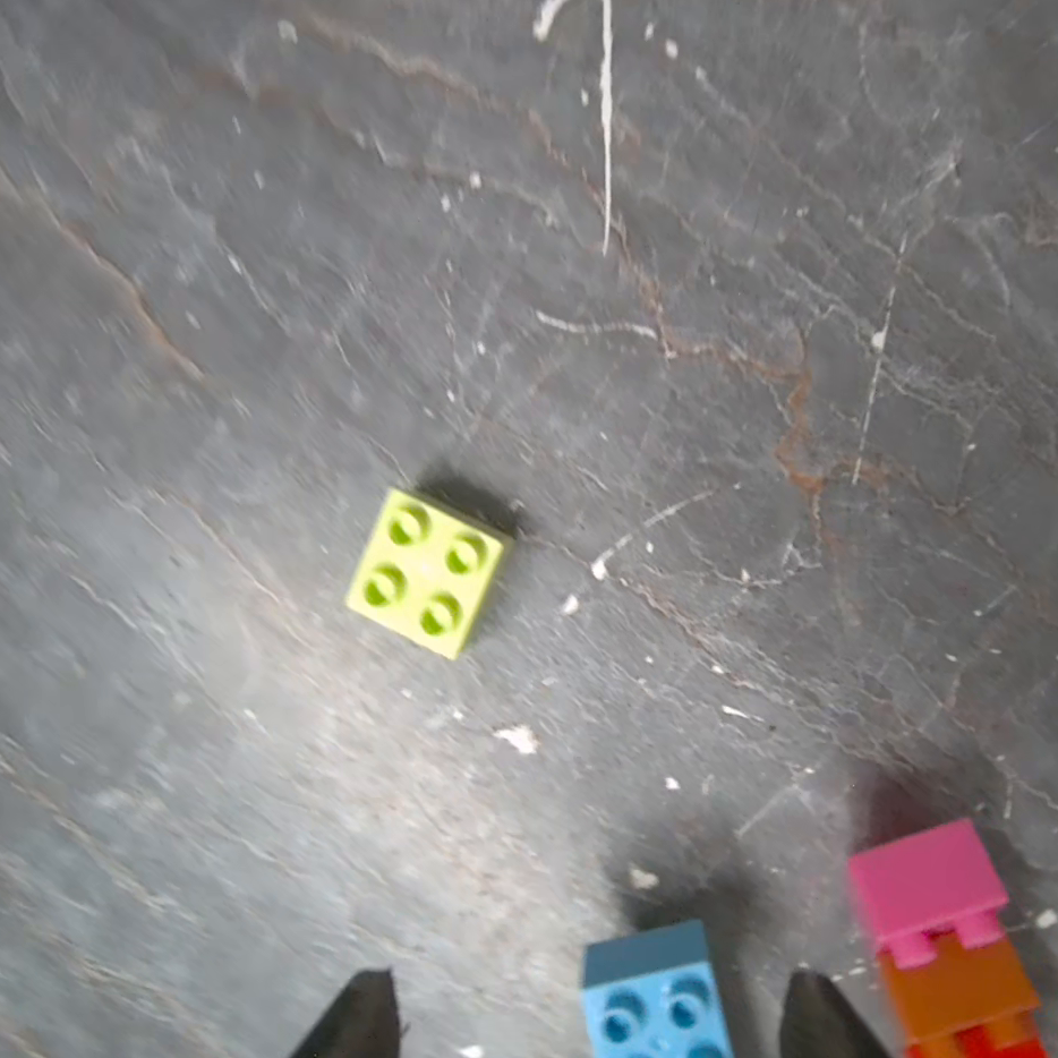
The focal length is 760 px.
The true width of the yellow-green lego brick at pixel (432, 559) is 32 millimetres.
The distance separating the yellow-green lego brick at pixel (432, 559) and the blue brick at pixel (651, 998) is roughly 113 millimetres.
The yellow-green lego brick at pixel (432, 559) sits 194 millimetres from the camera.
